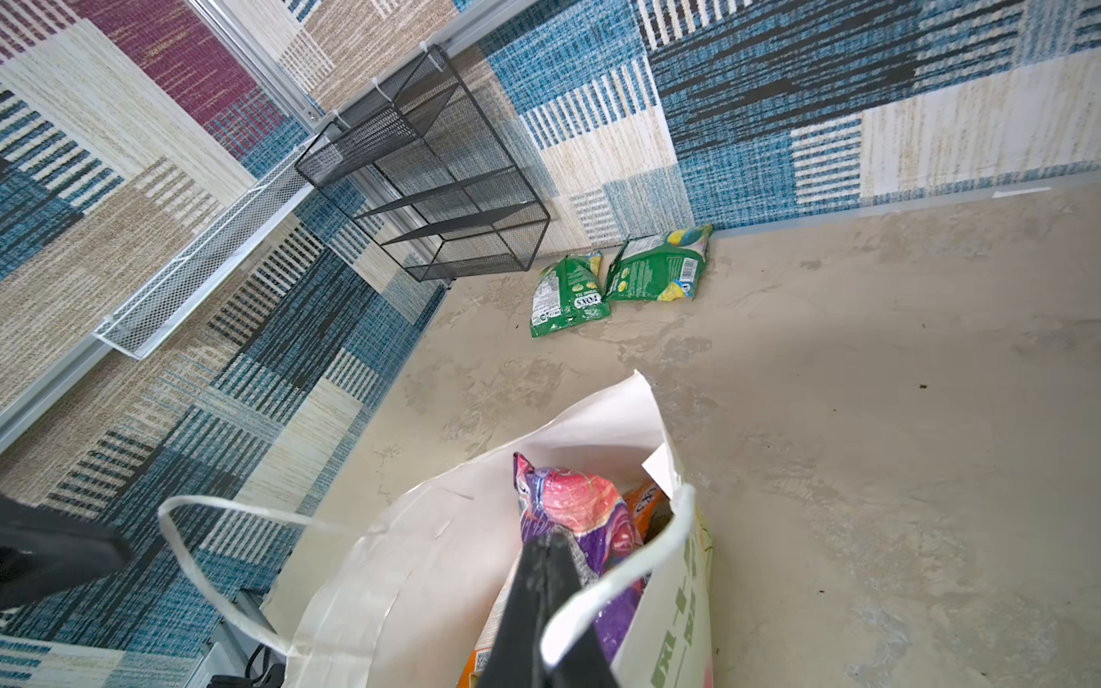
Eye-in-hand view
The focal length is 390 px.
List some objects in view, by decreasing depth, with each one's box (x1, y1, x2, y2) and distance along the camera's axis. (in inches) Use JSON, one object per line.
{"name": "black wire shelf rack", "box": [295, 46, 550, 281], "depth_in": 30.7}
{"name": "green snack bag", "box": [530, 252, 610, 338], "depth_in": 25.1}
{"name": "white mesh shelf", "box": [93, 145, 313, 359], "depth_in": 22.2}
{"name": "green snack bag", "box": [605, 225, 713, 302], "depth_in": 22.0}
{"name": "white paper bag", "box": [159, 372, 712, 688], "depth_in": 10.3}
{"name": "purple snack package", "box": [514, 452, 645, 663], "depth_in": 8.1}

